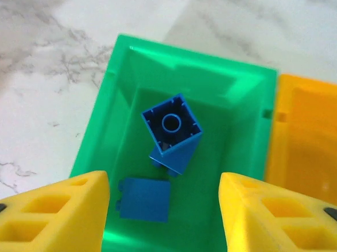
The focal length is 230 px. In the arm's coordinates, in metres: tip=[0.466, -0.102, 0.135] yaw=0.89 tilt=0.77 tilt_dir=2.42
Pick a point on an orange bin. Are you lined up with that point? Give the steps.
Orange bin: at (309, 143)
Where the gripper would land if lowered straight down: (159, 177)
Gap right in the image: about 0.150 m
Gap up in the image: about 0.034 m
Image right, in the arm's axes = (cos(yaw), sin(yaw)) = (cos(0.89), sin(0.89)) = (0.629, 0.777)
Image up, in the arm's axes = (-sin(yaw), cos(yaw)) = (-0.777, 0.629)
Move = gap right * image right + gap up * image up = 0.150 * (0.629, 0.777) + 0.034 * (-0.777, 0.629) = (0.068, 0.138) m
New position = tip + move = (0.466, -0.102) + (0.068, 0.138) = (0.534, 0.036) m
Length of the move = sqrt(0.068^2 + 0.138^2) = 0.154 m
Lined up (within 0.02 m)? 0.154 >= 0.02, so no
